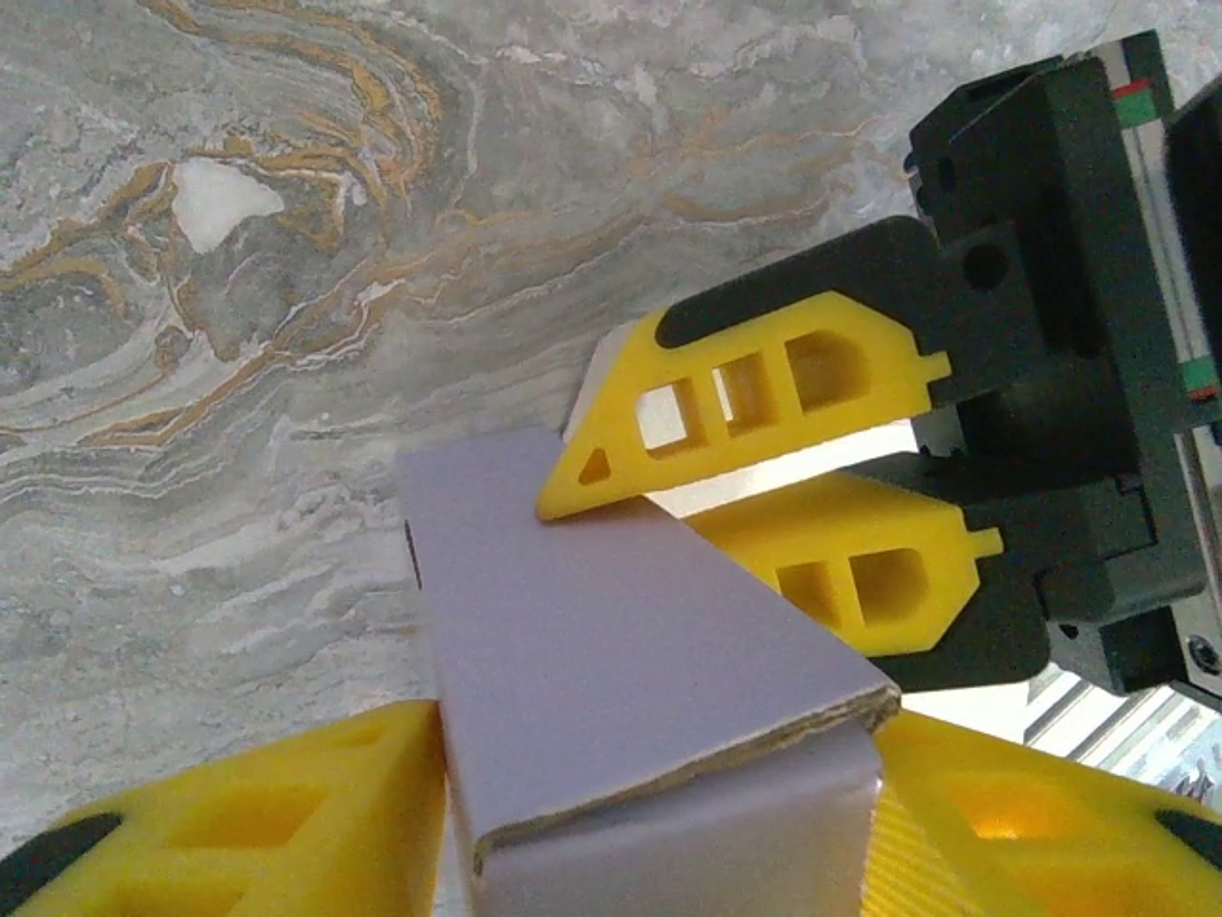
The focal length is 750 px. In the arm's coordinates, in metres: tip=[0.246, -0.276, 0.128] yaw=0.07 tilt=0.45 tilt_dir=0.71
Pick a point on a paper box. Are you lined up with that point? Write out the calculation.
Paper box: at (659, 749)
Spot straight below the gripper: (630, 741)
Offset right in the image ≈ -0.006 m (as if seen from straight overhead; perspective puts the point's pixel right of the landing spot)
Offset up in the image ≈ 0.013 m
Image right, in the arm's axes = (cos(yaw), sin(yaw)) = (cos(0.07), sin(0.07)) = (0.998, 0.070)
Image up, in the arm's axes = (-sin(yaw), cos(yaw)) = (-0.070, 0.998)
Move = offset right · image right + offset up · image up = -0.006 · (0.998, 0.070) + 0.013 · (-0.070, 0.998) = (-0.007, 0.013) m
New position = tip + move = (0.246, -0.276) + (-0.007, 0.013) = (0.239, -0.263) m
Length of the move = √((-0.007)² + 0.013²) = 0.015 m
Lined up (within 0.02 m)? 0.015 < 0.02, so yes
